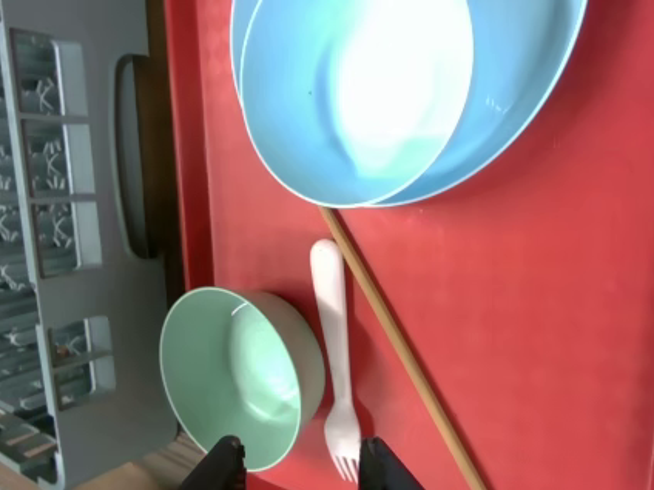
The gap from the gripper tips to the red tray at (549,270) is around 187 mm.
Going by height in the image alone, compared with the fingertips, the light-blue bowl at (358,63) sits higher.
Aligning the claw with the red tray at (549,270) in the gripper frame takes 117 mm to the right and 24 mm down.
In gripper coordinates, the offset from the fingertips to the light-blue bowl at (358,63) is 30 mm to the right, 64 mm up and 220 mm forward.
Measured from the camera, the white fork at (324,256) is 297 mm away.
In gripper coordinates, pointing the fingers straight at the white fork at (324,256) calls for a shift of 13 mm to the right and 41 mm down.
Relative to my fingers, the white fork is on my right.
